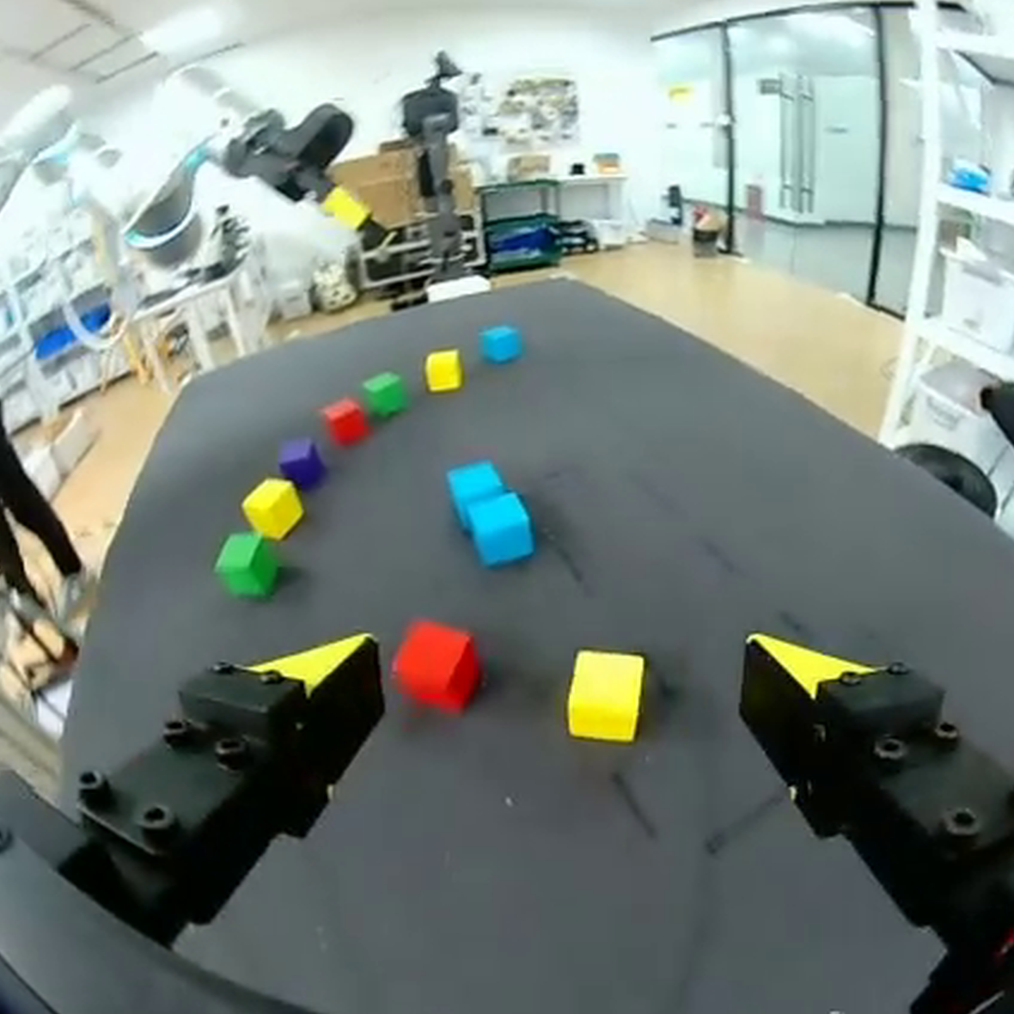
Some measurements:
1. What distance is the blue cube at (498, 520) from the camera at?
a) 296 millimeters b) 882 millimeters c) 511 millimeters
a) 296 millimeters
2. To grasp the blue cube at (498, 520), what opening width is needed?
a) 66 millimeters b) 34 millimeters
b) 34 millimeters
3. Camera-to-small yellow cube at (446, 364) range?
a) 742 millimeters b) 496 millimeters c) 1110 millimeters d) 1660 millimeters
b) 496 millimeters
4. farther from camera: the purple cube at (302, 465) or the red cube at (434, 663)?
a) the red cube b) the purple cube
b) the purple cube
